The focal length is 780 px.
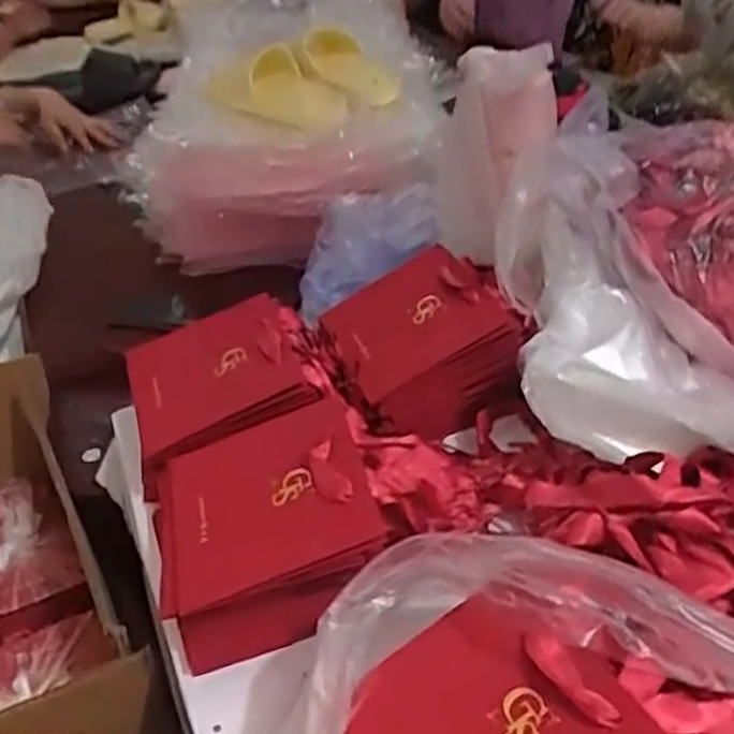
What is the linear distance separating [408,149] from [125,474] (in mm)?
549

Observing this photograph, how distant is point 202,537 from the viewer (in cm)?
54.5

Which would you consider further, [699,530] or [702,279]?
[702,279]

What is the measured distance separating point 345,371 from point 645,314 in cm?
25.2

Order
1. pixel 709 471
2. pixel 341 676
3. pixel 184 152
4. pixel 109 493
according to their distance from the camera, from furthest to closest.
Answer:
pixel 184 152 → pixel 109 493 → pixel 709 471 → pixel 341 676

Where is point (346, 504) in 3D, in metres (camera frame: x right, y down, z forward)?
(-0.014, 0.091, 0.516)

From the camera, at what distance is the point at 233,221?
1.015m

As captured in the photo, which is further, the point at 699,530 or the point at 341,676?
the point at 699,530

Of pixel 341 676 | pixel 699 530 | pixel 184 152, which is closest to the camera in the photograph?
pixel 341 676

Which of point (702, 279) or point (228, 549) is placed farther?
point (702, 279)

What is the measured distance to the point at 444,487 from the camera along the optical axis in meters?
0.581

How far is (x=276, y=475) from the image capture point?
562mm

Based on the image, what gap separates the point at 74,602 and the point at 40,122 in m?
0.941

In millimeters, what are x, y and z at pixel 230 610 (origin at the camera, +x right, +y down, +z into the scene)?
(-89, 158, 507)

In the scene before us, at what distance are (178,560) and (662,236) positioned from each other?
1.462ft

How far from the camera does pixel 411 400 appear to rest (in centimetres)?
65.8

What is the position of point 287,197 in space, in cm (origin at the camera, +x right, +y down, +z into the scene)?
(-9.9, -21.0, 97.0)

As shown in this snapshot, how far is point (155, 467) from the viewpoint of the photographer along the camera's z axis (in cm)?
62.1

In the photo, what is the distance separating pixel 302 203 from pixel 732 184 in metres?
0.523

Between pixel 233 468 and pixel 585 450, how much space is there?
269 millimetres

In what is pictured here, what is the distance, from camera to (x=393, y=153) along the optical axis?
3.312ft

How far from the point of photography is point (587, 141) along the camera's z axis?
0.656 meters

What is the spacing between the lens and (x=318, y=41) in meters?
1.029
